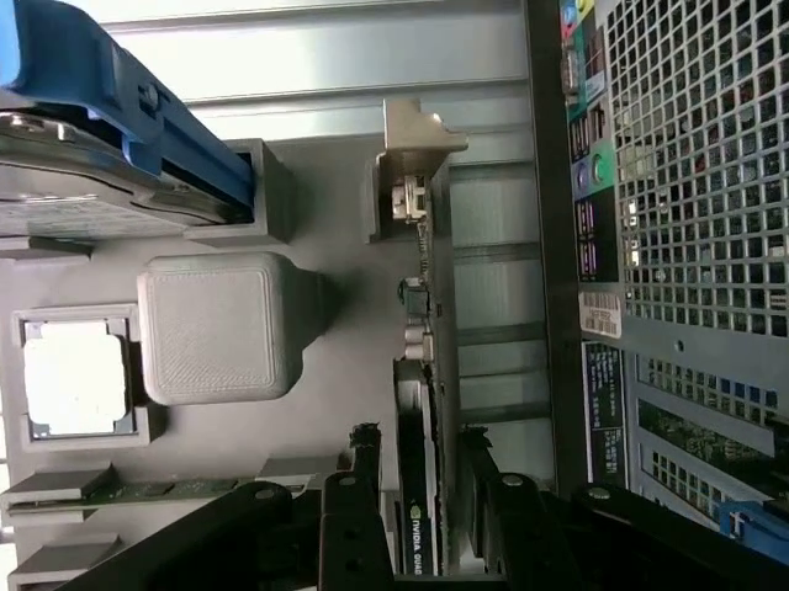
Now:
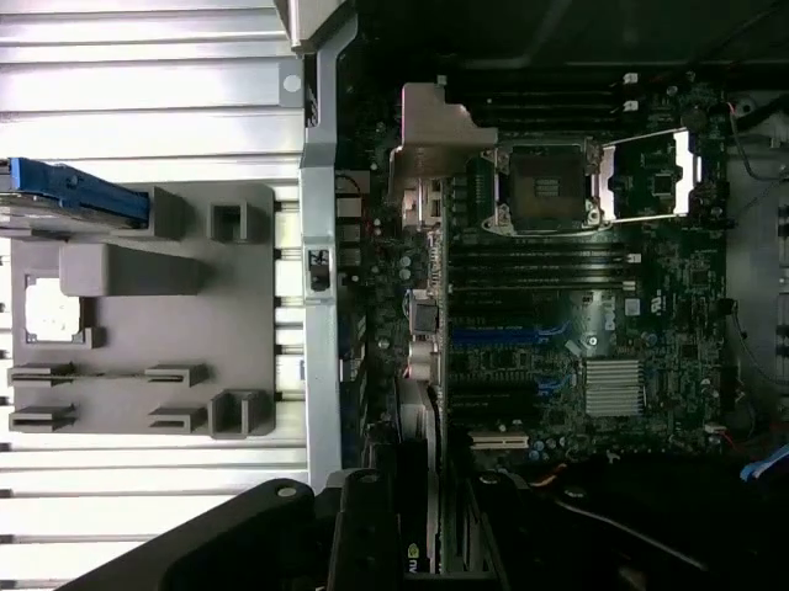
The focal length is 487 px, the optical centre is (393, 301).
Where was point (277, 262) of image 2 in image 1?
[457, 269]
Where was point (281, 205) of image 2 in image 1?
[460, 173]
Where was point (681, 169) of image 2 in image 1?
out of view
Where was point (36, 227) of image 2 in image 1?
[36, 231]
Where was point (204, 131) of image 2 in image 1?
[317, 53]
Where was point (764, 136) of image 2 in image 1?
out of view
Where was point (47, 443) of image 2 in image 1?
out of view
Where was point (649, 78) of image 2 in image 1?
out of view
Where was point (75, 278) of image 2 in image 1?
[191, 355]
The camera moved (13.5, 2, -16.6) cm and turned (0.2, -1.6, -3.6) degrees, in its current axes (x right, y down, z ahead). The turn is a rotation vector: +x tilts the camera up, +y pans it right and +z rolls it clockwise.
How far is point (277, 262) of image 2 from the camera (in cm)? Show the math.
Same point in image 1: (457, 269)
Lens distortion: small
With the camera's turn undone = (457, 269) rotated by (-0.2, 1.6, 3.6) degrees = (473, 275)
Disparity in x = 473 − 277 = 196 px
Pixels from centre = 473 − 393 = 80 px
Depth = (focal length × move right − pixels from centre × move ahead) / disparity = (487 × 13.5 − 80 × (-16.6)) / 196 = (6574.5 − (-1328)) / 196 = 7902.5 / 196 = 40.3 cm
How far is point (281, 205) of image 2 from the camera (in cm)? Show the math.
Same point in image 1: (460, 173)
Lens distortion: small
With the camera's turn undone = (460, 173) rotated by (-0.2, 1.6, 3.6) degrees = (482, 179)
Disparity in x = 482 − 281 = 201 px
Pixels from centre = 482 − 393 = 89 px
Depth = (focal length × move right − pixels from centre × move ahead) / disparity = (487 × 13.5 − 89 × (-16.6)) / 201 = (6574.5 − (-1477.4)) / 201 = 8051.9 / 201 = 40.1 cm
